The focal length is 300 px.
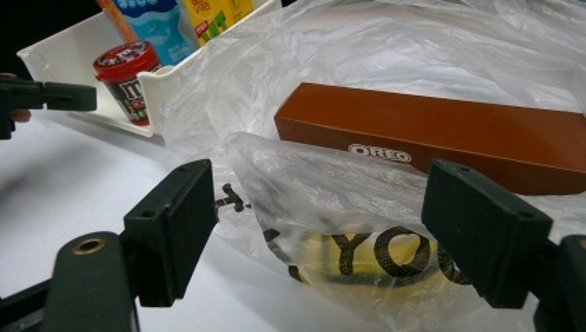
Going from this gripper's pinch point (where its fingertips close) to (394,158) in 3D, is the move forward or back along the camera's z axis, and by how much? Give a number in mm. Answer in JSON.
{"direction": "forward", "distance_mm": 80}

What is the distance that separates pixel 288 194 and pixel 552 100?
0.607 ft

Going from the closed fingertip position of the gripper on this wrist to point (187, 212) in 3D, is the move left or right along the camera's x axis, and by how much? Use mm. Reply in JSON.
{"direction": "left", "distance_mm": 36}

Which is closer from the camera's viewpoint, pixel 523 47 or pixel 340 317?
pixel 340 317

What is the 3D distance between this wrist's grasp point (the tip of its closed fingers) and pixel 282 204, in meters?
0.043

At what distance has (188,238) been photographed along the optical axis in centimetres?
7.8

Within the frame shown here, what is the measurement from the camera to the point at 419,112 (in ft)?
0.633

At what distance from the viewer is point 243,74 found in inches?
9.89

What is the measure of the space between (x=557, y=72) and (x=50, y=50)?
0.543 metres

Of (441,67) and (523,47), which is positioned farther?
(441,67)

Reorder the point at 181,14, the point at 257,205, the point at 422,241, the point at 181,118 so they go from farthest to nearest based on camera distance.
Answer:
the point at 181,14, the point at 181,118, the point at 257,205, the point at 422,241

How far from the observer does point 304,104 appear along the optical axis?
0.223 m

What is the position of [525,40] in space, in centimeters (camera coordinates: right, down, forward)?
(15.1, -8.0, 18.9)

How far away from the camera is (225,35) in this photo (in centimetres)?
24.3

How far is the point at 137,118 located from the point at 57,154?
114 mm

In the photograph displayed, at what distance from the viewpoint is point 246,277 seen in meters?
0.195

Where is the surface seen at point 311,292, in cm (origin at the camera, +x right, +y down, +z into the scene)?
(1.4, 7.6, 18.0)

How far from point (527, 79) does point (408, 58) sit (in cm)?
10.5

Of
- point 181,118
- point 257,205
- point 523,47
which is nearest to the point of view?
point 257,205

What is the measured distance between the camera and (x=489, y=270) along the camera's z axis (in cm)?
7.1

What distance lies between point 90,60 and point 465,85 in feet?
1.625

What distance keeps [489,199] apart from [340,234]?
2.96 inches

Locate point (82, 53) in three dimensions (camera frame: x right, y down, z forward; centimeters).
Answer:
(-30.2, -16.5, 43.0)

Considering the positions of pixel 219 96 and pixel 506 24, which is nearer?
pixel 506 24

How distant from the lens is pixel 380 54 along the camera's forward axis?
0.945ft

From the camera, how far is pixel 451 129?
0.177m

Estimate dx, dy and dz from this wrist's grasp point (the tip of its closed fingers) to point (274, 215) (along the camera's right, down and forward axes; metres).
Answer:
(-0.016, 0.021, 0.041)
